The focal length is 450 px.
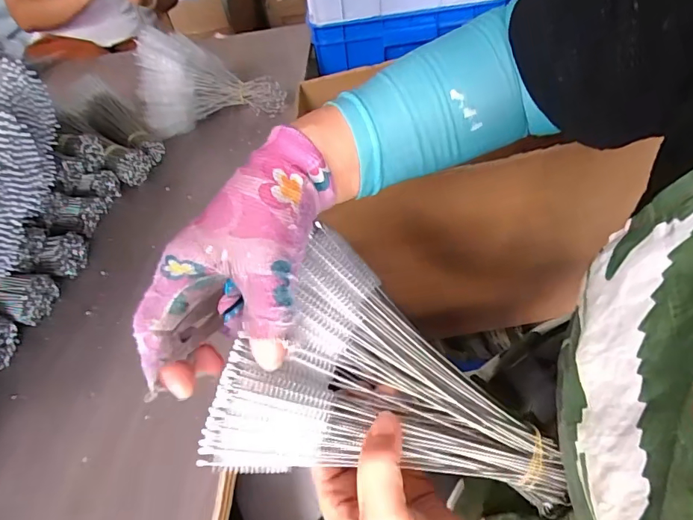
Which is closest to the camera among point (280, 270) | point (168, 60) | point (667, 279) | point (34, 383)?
point (667, 279)

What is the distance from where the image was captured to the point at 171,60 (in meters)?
0.669

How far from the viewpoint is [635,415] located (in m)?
0.185

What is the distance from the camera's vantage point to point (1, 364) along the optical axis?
16.25 inches

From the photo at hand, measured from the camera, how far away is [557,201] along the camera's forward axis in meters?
0.663

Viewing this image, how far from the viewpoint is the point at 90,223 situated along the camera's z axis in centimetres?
55.3

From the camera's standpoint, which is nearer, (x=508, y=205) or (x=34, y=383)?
(x=34, y=383)

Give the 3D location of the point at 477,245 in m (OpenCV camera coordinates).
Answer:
(0.202, -0.022, 0.699)

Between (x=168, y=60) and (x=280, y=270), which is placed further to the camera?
(x=168, y=60)

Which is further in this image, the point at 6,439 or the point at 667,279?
the point at 6,439

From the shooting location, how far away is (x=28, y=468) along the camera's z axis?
34.5 cm

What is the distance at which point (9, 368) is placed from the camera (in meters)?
0.418

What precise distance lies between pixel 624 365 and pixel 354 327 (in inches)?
5.35

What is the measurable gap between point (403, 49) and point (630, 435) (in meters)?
0.901

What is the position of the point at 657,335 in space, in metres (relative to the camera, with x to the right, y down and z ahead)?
(0.126, 0.030, 0.184)

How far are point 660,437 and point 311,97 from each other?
0.719m

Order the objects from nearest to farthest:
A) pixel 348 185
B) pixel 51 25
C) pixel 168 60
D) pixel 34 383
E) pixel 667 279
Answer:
pixel 667 279, pixel 348 185, pixel 34 383, pixel 168 60, pixel 51 25

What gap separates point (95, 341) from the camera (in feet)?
1.408

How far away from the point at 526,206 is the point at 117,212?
1.868 ft

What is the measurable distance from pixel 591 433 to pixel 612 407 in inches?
0.63

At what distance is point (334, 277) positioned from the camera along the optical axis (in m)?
0.276

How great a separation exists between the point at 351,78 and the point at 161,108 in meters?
0.303

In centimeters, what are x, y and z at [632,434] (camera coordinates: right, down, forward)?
(11.3, 6.9, 18.0)
